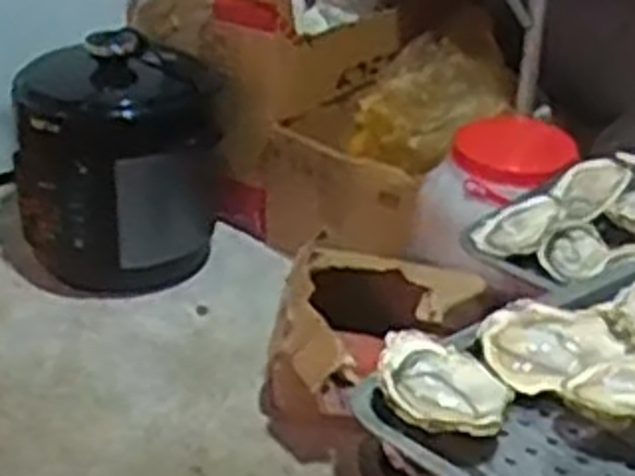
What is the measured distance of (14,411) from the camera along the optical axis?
4.463ft

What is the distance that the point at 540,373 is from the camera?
0.616m

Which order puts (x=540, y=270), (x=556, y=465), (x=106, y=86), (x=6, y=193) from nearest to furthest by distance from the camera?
1. (x=556, y=465)
2. (x=540, y=270)
3. (x=106, y=86)
4. (x=6, y=193)

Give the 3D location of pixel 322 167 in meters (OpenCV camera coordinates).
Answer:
(0.007, -0.096, 1.551)

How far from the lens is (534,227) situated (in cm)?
118.6

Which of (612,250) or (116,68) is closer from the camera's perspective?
(612,250)

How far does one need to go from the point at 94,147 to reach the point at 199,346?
11.71 inches

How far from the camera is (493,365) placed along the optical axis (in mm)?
615

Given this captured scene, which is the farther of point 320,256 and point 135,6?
point 135,6

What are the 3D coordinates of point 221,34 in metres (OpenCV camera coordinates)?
(-0.136, -0.288, 1.616)

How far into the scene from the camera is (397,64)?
172.8 cm

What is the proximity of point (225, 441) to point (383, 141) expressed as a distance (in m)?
0.461

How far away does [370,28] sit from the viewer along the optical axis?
171.7 centimetres

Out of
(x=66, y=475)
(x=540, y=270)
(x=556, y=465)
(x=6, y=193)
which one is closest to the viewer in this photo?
(x=556, y=465)

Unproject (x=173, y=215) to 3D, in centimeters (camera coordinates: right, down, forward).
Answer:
(-20.5, -3.2, 162.2)

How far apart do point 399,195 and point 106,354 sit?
43.6cm

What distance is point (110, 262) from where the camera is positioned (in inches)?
60.70

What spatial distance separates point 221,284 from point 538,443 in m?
1.110

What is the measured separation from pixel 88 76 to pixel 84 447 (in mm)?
508

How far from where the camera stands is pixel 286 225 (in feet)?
5.607

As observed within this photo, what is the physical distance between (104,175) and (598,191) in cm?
63.0

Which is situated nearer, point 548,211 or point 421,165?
point 548,211

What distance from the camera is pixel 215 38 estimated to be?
162.8cm
